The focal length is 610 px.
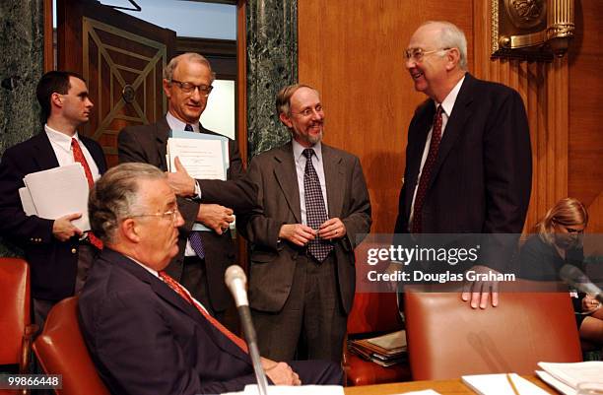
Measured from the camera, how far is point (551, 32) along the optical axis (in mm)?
3854

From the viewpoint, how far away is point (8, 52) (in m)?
3.28

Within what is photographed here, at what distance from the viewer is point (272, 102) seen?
3768 mm

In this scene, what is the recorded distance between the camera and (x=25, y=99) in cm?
330

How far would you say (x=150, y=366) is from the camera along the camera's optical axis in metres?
1.46

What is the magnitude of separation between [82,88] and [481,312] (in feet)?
7.79

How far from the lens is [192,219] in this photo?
102 inches

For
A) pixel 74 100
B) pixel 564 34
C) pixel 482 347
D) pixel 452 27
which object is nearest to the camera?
pixel 482 347

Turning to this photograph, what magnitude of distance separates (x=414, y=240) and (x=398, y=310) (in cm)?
41

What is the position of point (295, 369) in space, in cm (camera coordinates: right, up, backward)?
(-2, -56, -196)

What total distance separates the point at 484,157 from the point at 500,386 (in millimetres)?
1138

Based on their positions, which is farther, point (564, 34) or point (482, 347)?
point (564, 34)

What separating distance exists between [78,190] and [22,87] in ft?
2.79

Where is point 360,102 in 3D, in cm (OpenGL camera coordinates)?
(39, 62, -401)

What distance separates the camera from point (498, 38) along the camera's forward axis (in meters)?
4.13

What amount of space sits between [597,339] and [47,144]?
284 cm

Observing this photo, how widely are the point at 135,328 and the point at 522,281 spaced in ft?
4.51

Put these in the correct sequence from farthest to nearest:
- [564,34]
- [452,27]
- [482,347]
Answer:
[564,34] > [452,27] > [482,347]

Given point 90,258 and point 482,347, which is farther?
point 90,258

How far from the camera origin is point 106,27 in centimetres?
402

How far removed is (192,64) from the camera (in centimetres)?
280

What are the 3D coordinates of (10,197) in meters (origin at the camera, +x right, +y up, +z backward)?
(-1.41, 0.00, -2.94)
